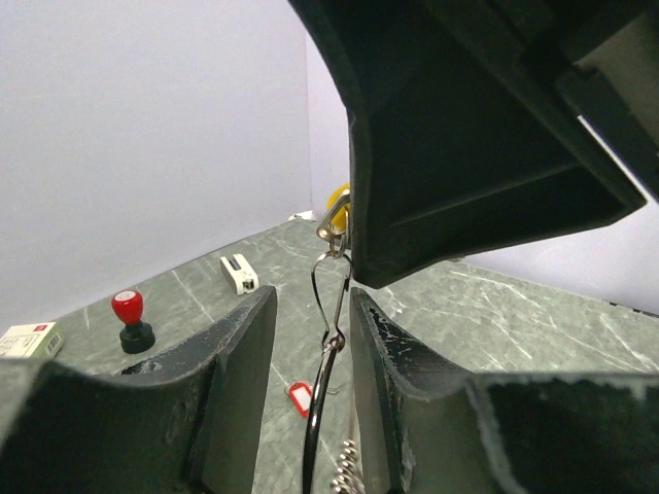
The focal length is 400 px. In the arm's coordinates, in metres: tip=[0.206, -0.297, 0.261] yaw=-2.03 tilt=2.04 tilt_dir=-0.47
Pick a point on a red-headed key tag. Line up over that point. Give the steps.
Red-headed key tag: pixel (299, 391)
Spot straight below the gripper: below the picture
Offset right in the picture ≈ -0.045 m
Offset up in the picture ≈ 0.213 m
Picture right, in the arm's axes = (cos(yaw), sin(yaw)) = (cos(-2.03), sin(-2.03)) = (-0.443, -0.896)
Picture up, in the arm's axes = (-sin(yaw), cos(yaw)) = (0.896, -0.443)
Move = offset right · picture right + offset up · picture up = -0.045 · (-0.443, -0.896) + 0.213 · (0.896, -0.443) = (0.211, -0.054) m
New position = tip + move = (0.206, -0.297) + (0.211, -0.054) = (0.417, -0.351) m
Length of the move = √(0.211² + (-0.054)²) = 0.218 m
Lined up to begin with (within 0.02 m)? 0.218 ≥ 0.02, so no
